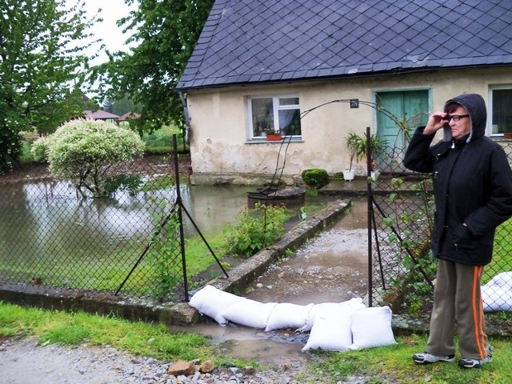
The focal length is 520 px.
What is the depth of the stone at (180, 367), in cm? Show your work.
Edges: (167, 369), (195, 369)
True span ≈ 22.1 cm
Span in pixels = 195 - 167 = 28 px
Depth = focal length * true span / span in pixels = 520 * 22.1 / 28 = 410.4 cm
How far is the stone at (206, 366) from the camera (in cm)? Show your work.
Edges: (199, 366), (215, 366)
True span ≈ 12.6 cm
Span in pixels = 215 - 199 = 16 px
Depth = focal length * true span / span in pixels = 520 * 12.6 / 16 = 409.5 cm
